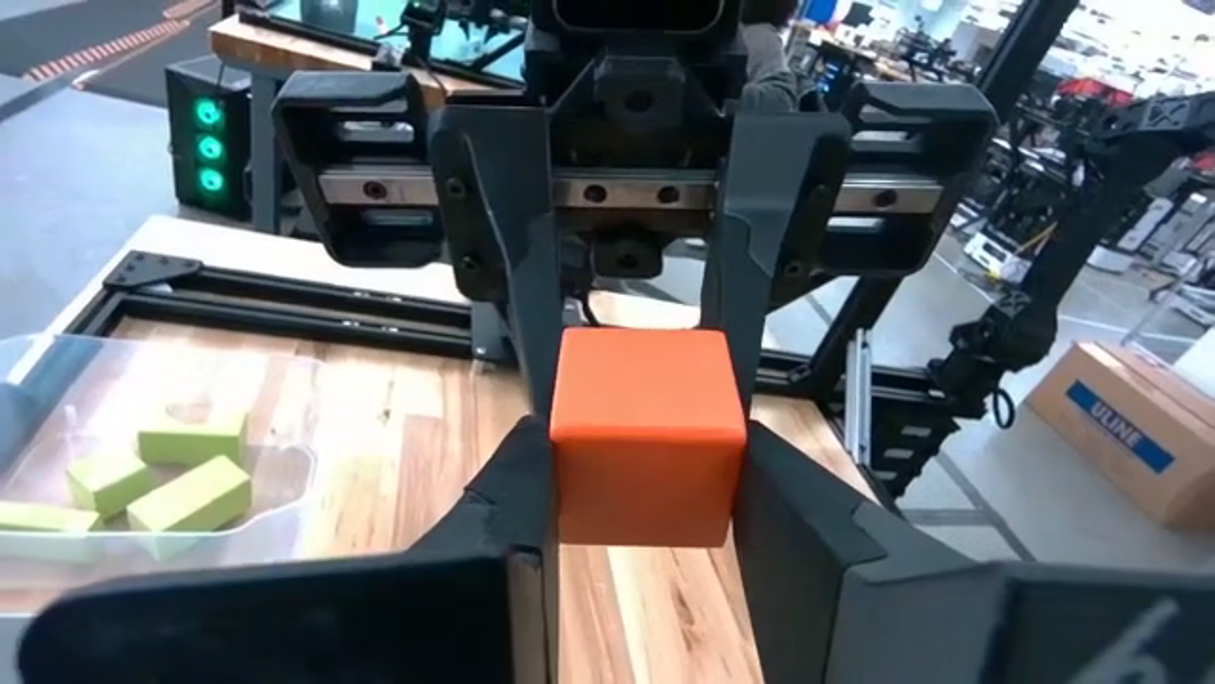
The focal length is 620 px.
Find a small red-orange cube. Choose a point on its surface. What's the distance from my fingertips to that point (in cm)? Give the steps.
Where the fingertips would meet: at (668, 455), depth ≈ 11.0 cm
Small red-orange cube: at (648, 428), depth ≈ 9.7 cm
Ahead = object depth - fingertip depth = 9.7 - 11.0 = -1.3 cm
Right of the fingertips ≈ -0.4 cm
Down from the fingertips ≈ -0.6 cm
Total distance = sqrt(ahead^2 + right^2 + down^2) = sqrt((-1.3)^2 + (-0.4)^2 + (-0.6)^2) = 1.5 cm
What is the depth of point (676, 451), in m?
0.098
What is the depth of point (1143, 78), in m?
3.991
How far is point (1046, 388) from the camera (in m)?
3.051
